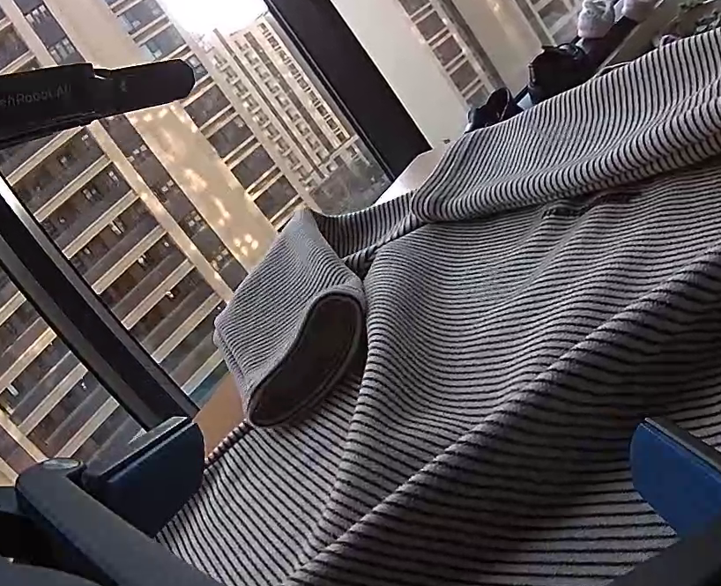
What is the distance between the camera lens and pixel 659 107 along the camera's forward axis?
311 millimetres

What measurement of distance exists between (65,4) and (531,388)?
45.18 inches

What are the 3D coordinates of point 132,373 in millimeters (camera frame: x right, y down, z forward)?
(-368, 130, 1014)

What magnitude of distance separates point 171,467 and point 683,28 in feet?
6.347

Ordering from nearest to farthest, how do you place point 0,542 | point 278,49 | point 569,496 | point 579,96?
point 0,542, point 569,496, point 579,96, point 278,49

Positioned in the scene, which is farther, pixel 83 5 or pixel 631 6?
pixel 631 6

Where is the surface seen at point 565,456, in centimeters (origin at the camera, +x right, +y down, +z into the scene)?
(6.2, 5.1, 19.0)

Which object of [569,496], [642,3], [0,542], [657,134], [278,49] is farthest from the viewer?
[642,3]

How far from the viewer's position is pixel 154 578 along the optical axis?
65 mm

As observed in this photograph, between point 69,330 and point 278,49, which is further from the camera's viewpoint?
point 278,49

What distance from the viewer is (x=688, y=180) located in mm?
270

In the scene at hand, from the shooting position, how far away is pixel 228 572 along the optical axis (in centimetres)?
25.9

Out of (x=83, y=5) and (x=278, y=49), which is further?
(x=278, y=49)

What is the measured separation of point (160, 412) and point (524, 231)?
851 millimetres

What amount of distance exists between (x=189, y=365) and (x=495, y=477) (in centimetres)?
101.7

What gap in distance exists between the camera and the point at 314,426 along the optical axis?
12.27 inches

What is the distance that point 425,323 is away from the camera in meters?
0.307

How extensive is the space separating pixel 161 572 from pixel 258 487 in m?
0.239

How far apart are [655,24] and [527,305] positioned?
1807 millimetres

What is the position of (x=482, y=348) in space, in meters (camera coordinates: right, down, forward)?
(0.051, 0.023, 0.273)

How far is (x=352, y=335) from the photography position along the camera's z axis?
32.7cm

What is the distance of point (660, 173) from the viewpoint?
292 mm

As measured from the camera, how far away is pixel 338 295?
13.08 inches
